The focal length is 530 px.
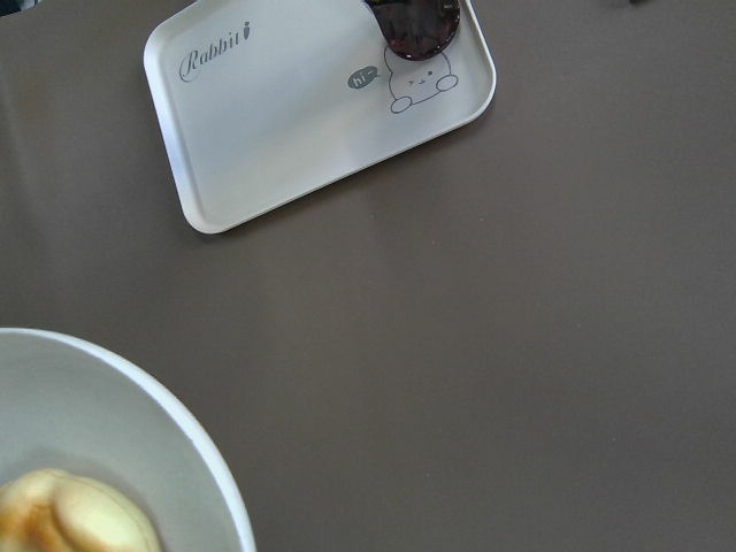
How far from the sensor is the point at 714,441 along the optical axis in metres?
0.36

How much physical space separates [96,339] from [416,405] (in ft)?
1.12

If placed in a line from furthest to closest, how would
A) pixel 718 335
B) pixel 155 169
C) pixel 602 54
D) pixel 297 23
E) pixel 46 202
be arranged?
pixel 46 202 → pixel 155 169 → pixel 297 23 → pixel 602 54 → pixel 718 335

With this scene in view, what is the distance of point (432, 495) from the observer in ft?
1.39

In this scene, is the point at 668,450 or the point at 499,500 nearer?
the point at 668,450

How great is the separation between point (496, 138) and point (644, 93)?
108mm

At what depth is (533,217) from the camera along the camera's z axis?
0.41 meters

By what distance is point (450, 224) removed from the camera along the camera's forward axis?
428 millimetres

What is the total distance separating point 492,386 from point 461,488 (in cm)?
8.4

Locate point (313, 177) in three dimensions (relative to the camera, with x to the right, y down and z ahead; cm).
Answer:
(-4.9, -8.5, 46.8)

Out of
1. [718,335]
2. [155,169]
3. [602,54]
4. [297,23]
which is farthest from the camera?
[155,169]

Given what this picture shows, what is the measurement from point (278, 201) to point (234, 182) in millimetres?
55

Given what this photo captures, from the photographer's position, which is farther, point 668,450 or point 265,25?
point 265,25

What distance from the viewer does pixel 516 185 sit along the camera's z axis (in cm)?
41.2

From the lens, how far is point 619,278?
0.39 meters

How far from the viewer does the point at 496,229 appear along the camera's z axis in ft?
1.37

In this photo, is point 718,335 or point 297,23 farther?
point 297,23

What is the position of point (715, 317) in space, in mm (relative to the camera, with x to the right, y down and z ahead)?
(239, 30, 365)

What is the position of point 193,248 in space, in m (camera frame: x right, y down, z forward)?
(-0.168, -0.024, 0.510)

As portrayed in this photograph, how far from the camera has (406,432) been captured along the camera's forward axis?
433mm

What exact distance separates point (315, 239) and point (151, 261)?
0.18 metres

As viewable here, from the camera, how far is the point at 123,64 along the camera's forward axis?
0.55 metres

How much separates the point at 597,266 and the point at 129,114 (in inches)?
18.38
